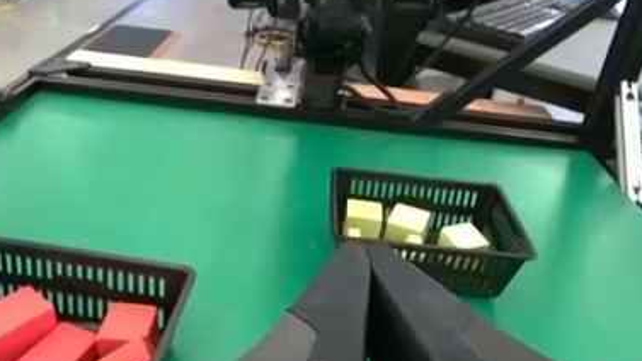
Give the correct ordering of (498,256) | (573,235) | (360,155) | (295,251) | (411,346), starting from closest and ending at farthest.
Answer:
(411,346)
(498,256)
(295,251)
(573,235)
(360,155)

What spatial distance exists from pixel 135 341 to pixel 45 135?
39.6cm

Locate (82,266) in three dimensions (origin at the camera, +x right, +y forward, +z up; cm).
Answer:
(-15.8, 36.2, -5.7)

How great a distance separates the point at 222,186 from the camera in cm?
56.5

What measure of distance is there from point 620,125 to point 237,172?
0.480m

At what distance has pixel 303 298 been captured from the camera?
8.0cm

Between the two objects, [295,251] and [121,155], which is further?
[121,155]

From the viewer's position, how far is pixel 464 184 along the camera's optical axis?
51.3 cm

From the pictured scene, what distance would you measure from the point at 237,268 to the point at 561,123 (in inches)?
21.35

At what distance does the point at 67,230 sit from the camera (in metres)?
0.471

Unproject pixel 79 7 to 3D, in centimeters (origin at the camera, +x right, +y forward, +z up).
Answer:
(-188.6, 424.0, 134.8)

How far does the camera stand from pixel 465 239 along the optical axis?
18.32 inches

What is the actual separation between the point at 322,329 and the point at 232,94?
0.697 meters

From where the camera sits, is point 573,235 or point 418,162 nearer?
point 573,235

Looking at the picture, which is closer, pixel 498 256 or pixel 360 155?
pixel 498 256

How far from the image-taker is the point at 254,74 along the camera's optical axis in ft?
2.815

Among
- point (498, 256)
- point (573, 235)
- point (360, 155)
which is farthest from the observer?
point (360, 155)

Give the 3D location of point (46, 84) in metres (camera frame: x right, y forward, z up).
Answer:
(-0.359, 0.711, 0.126)

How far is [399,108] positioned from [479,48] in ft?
0.839

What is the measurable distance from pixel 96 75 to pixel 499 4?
0.764 metres

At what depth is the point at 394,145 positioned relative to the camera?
27.41 inches

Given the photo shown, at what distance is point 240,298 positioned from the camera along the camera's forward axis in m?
0.426

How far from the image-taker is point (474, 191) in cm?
51.5
